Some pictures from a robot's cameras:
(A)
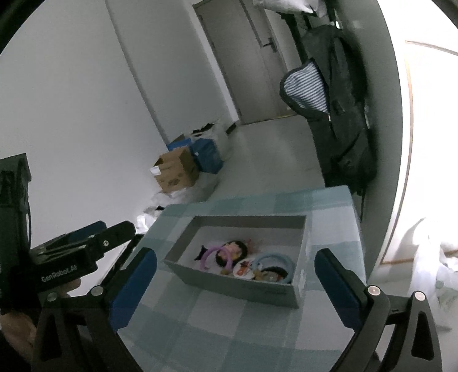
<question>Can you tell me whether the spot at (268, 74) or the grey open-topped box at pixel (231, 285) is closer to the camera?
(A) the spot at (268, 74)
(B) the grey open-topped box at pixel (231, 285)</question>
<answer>(B) the grey open-topped box at pixel (231, 285)</answer>
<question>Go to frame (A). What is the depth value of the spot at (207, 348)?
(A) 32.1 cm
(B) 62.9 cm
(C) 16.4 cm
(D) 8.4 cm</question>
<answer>(C) 16.4 cm</answer>
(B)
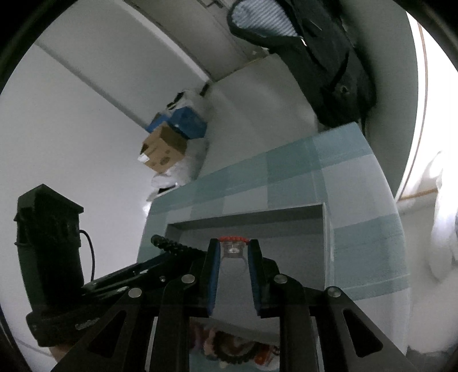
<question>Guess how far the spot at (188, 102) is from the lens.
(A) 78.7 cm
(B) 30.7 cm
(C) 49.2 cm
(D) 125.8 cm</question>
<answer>(D) 125.8 cm</answer>
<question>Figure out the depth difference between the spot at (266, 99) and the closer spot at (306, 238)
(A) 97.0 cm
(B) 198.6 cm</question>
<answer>(A) 97.0 cm</answer>
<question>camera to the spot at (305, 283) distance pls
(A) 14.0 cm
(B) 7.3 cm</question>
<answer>(A) 14.0 cm</answer>
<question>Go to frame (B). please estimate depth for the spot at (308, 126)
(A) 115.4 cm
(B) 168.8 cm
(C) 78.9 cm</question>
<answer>(C) 78.9 cm</answer>
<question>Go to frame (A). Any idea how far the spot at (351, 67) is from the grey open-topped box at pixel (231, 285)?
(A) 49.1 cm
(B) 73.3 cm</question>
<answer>(A) 49.1 cm</answer>
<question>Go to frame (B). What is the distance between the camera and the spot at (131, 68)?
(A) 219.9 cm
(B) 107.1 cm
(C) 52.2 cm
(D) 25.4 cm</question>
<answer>(B) 107.1 cm</answer>
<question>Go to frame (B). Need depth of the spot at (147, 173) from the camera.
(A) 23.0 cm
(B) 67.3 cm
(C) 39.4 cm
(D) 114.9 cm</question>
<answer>(D) 114.9 cm</answer>
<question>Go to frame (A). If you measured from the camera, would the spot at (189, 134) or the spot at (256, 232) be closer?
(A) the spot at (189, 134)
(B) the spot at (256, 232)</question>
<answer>(B) the spot at (256, 232)</answer>
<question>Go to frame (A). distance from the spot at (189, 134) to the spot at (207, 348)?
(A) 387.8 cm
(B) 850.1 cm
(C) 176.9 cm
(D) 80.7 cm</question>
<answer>(C) 176.9 cm</answer>
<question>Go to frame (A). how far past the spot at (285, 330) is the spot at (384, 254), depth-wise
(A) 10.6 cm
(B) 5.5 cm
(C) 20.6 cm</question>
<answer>(C) 20.6 cm</answer>
